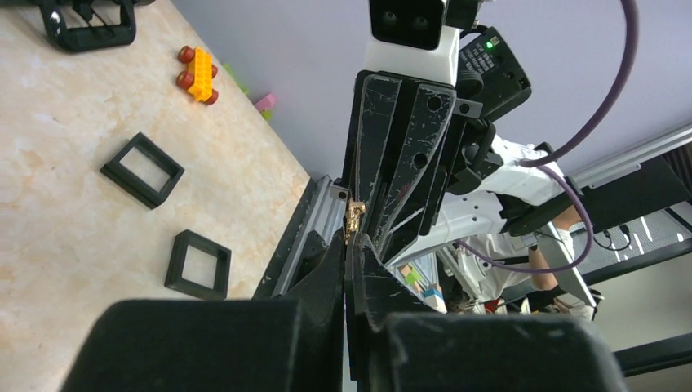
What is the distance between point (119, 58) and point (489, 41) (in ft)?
1.561

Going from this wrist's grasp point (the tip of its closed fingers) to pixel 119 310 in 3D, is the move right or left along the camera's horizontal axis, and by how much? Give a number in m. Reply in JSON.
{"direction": "left", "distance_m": 0.022}

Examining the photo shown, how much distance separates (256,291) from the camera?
0.497 meters

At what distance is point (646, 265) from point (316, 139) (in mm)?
4835

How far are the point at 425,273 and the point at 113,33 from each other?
0.985 metres

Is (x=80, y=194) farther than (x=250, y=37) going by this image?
No

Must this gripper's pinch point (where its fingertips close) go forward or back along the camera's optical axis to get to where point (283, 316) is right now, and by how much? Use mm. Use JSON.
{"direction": "back", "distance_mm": 116}

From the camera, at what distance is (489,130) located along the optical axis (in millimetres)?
309

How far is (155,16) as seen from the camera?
584 mm

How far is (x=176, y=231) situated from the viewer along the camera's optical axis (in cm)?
42.8

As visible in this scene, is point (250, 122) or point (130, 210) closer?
point (130, 210)

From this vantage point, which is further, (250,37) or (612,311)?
(612,311)

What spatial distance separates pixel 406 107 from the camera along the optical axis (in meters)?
0.206

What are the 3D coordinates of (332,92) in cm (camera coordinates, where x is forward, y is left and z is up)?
(77.2, 4.2, 22.6)

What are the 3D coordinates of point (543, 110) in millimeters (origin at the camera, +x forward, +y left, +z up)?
(727, -397, 177)

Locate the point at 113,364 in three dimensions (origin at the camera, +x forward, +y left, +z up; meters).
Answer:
(0.030, 0.020, -0.014)

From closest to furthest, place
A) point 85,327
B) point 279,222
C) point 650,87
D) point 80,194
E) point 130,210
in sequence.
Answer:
1. point 85,327
2. point 80,194
3. point 130,210
4. point 279,222
5. point 650,87

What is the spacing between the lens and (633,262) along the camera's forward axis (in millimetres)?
4148

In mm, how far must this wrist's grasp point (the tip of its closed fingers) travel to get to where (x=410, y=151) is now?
75

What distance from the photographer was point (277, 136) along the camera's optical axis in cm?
75.2

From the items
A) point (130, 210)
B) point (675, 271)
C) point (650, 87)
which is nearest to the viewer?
point (130, 210)

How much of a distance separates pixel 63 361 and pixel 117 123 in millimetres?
270

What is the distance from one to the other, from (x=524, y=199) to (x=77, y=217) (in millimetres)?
517

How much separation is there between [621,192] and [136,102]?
104.7 cm

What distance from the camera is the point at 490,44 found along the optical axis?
261 millimetres

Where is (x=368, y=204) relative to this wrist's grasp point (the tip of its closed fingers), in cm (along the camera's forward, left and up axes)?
(4.5, -0.9, 1.5)

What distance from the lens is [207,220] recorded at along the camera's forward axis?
1.575 feet
